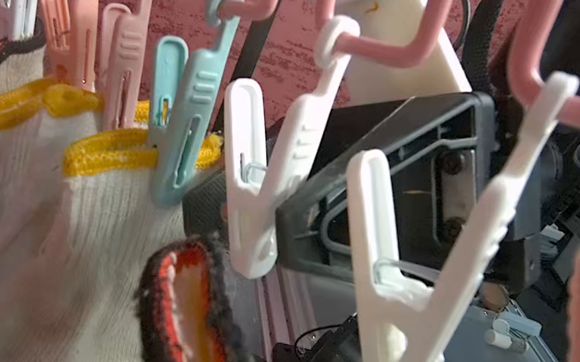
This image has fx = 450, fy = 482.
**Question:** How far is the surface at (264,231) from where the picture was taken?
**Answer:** about 13.1 cm

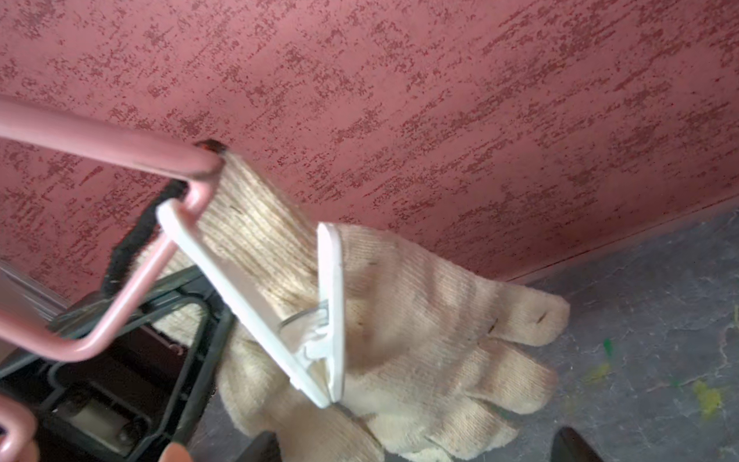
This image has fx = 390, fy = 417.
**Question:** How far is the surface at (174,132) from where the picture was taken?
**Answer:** about 54.4 cm

